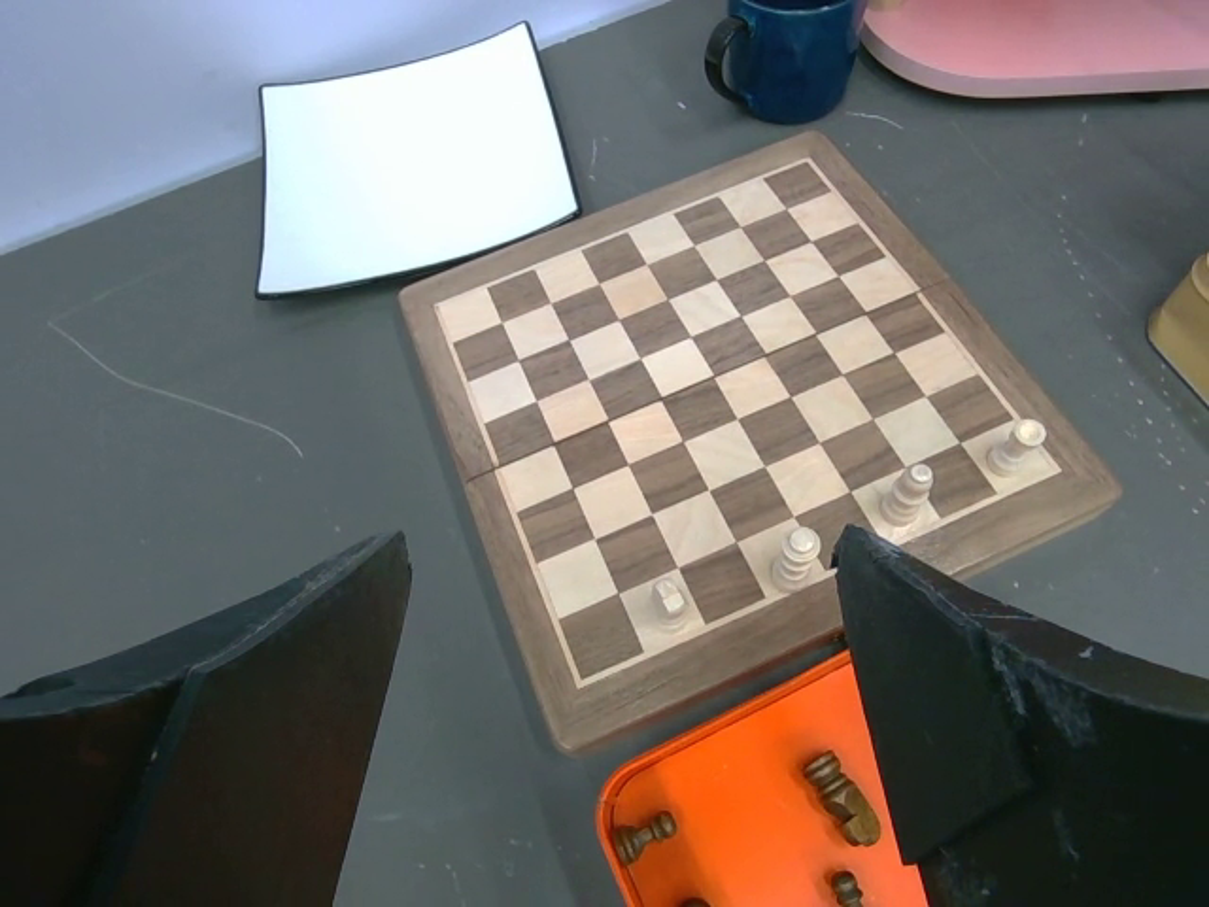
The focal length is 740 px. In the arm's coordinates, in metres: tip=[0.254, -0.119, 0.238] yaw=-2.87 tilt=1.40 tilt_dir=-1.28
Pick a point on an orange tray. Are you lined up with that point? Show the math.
Orange tray: at (752, 841)
Where the gripper would land if lowered vertically: (675, 733)
Gap right in the picture ≈ 0.031 m
Gap up in the picture ≈ -0.044 m
Picture right, in the arm's axes = (cos(yaw), sin(yaw)) = (cos(-2.87), sin(-2.87)) = (-0.963, -0.268)
Picture up, in the arm's axes = (-sin(yaw), cos(yaw)) = (0.268, -0.963)
Move = gap right × picture right + gap up × picture up = 0.031 × (-0.963, -0.268) + (-0.044) × (0.268, -0.963) = (-0.042, 0.034) m
Target = tip + move = (0.254, -0.119) + (-0.042, 0.034) = (0.212, -0.085) m
Distance to move = √((-0.042)² + 0.034²) = 0.054 m
Lined up (within 0.02 m)? 0.054 ≥ 0.02, so no
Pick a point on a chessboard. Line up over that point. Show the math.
Chessboard: at (703, 369)
Where the gripper would land if lowered vertically: (675, 733)
Gap right in the picture ≈ 0.024 m
Gap up in the picture ≈ 0.181 m
Picture right, in the arm's axes = (cos(yaw), sin(yaw)) = (cos(-2.87), sin(-2.87)) = (-0.963, -0.268)
Picture up, in the arm's axes = (-sin(yaw), cos(yaw)) = (0.268, -0.963)
Move = gap right × picture right + gap up × picture up = 0.024 × (-0.963, -0.268) + 0.181 × (0.268, -0.963) = (0.025, -0.181) m
Target = tip + move = (0.254, -0.119) + (0.025, -0.181) = (0.279, -0.300) m
Distance to move = √(0.025² + (-0.181)²) = 0.183 m
Lined up before the move (within 0.02 m)? 0.183 ≥ 0.02, so no
